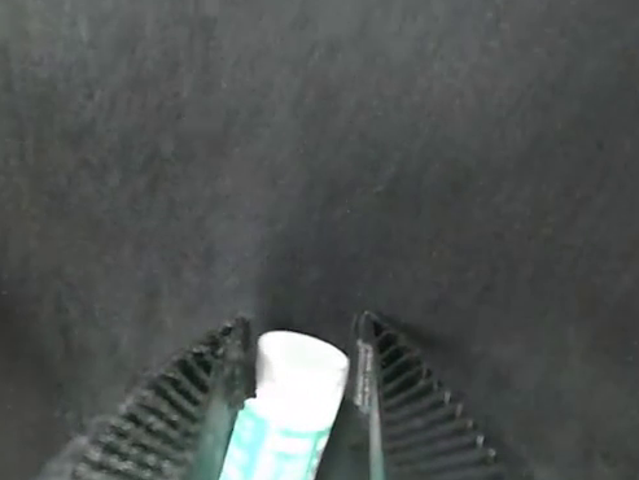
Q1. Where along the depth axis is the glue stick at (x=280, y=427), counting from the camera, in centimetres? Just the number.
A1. 12.1

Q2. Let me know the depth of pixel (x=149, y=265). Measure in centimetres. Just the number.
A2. 13.3

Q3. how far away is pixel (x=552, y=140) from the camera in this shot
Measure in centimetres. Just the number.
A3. 11.5

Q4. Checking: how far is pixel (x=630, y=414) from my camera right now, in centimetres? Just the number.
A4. 12.9

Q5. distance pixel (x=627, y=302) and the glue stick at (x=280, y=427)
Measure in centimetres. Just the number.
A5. 7.6

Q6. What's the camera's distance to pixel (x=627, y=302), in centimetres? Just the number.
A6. 12.3

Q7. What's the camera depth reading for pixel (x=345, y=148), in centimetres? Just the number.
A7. 12.1

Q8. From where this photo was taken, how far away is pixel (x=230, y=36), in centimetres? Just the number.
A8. 11.9

